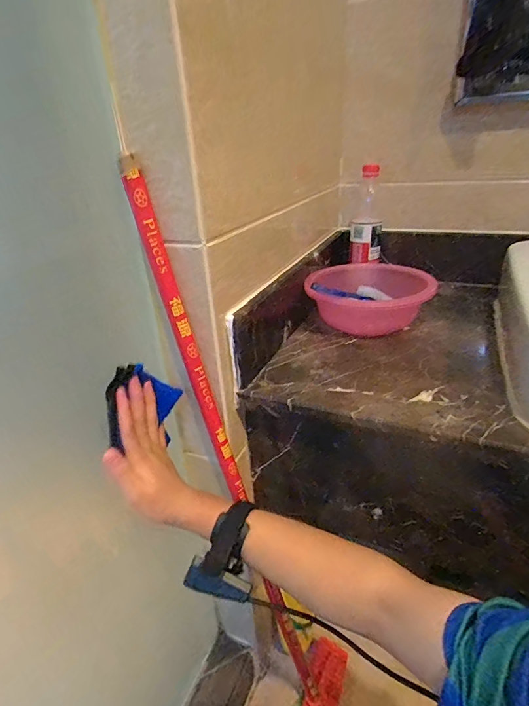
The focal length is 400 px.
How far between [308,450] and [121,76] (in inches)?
18.03

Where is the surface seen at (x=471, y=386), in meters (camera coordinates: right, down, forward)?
(0.251, 0.041, 0.489)

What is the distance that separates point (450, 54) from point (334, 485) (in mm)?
723

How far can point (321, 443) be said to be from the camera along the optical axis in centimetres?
51.9

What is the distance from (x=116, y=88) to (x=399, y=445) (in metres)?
0.46

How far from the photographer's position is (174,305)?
0.43m

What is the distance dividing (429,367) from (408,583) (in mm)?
277

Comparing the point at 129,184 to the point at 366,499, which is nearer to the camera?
the point at 129,184

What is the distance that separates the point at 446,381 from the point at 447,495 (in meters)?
0.14

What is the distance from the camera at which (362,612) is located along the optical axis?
36.5cm

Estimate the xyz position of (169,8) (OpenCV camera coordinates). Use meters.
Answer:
(-0.076, -0.276, 0.323)

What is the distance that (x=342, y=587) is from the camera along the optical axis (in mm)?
377

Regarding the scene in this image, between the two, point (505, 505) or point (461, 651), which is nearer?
point (461, 651)

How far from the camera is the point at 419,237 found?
818mm

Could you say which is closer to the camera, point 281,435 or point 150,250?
point 150,250

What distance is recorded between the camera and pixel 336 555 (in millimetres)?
391

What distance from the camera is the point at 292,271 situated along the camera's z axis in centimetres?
61.8

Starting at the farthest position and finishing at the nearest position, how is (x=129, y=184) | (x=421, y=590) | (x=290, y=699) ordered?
1. (x=290, y=699)
2. (x=129, y=184)
3. (x=421, y=590)

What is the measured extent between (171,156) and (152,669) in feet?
2.53

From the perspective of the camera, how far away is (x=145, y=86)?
362mm

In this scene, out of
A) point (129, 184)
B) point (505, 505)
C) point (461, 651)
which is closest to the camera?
point (461, 651)

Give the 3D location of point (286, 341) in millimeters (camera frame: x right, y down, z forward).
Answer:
(34, -18, 622)

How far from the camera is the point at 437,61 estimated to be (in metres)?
0.68
